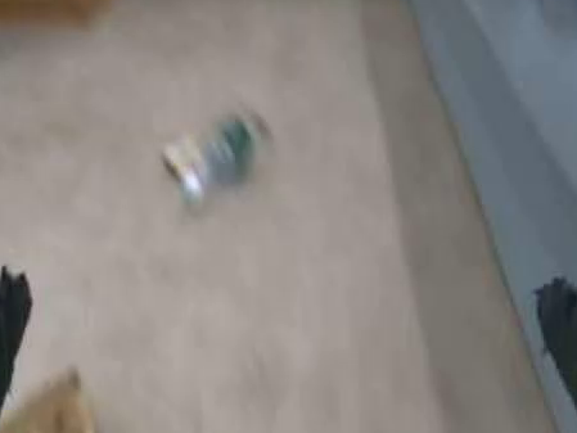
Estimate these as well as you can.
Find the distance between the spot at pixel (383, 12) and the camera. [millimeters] 1647 mm
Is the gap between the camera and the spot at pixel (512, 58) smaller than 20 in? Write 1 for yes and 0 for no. 0
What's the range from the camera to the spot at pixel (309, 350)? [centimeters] 71.8 cm
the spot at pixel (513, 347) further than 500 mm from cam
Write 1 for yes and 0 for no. 1
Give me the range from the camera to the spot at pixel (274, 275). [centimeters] 81.9 cm
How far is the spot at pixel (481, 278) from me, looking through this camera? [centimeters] 82.7 cm
